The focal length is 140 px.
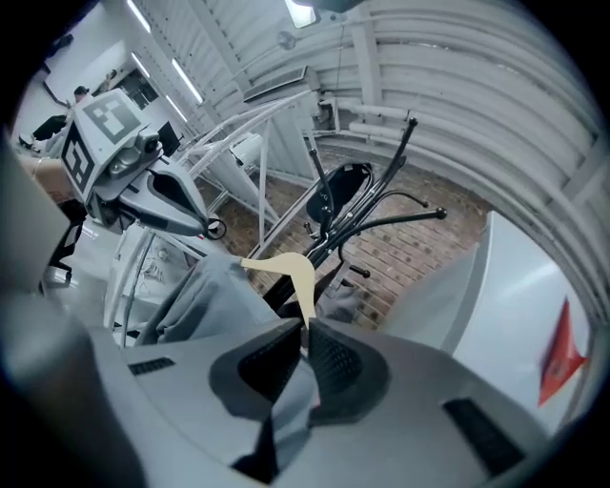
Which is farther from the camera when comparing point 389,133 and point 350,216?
point 389,133

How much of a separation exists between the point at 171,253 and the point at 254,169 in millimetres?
1221

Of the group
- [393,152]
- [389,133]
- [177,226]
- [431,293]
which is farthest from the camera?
[393,152]

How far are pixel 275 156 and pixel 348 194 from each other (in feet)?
3.04

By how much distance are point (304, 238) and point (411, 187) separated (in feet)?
2.88

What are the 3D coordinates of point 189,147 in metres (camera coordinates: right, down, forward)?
(-2.397, -1.982, 2.153)

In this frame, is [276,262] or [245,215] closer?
[276,262]

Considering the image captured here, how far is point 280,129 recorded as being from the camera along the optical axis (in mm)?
765

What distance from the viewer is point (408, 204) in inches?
32.82

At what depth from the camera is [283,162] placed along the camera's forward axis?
1.11m

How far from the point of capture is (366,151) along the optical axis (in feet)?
3.91

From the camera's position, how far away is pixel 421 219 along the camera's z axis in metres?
0.22

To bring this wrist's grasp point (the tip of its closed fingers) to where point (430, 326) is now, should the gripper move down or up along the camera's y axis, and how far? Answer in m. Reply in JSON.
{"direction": "down", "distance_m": 0.100}

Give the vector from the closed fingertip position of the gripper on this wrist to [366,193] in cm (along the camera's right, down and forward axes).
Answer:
(17.0, -18.5, 25.0)

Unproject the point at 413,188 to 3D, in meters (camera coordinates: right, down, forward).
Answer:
(0.790, -0.405, 0.877)

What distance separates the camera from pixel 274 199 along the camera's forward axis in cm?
123.6

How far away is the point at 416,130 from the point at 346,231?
121.3 centimetres

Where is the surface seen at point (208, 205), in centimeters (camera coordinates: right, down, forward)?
(-111.7, -43.6, 144.5)

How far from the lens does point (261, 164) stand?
2.110 ft

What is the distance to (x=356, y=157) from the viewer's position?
118.5cm

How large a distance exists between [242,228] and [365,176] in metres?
1.08

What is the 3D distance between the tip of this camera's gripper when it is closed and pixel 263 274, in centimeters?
87.5

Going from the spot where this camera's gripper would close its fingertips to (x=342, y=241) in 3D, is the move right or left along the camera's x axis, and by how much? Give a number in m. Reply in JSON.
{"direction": "right", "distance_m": 0.094}

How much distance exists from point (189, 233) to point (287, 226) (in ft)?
3.05

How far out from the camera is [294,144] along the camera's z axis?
0.82 m

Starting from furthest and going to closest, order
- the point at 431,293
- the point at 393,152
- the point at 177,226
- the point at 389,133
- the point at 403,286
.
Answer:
the point at 393,152
the point at 389,133
the point at 403,286
the point at 431,293
the point at 177,226

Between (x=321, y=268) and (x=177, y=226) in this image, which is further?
(x=321, y=268)
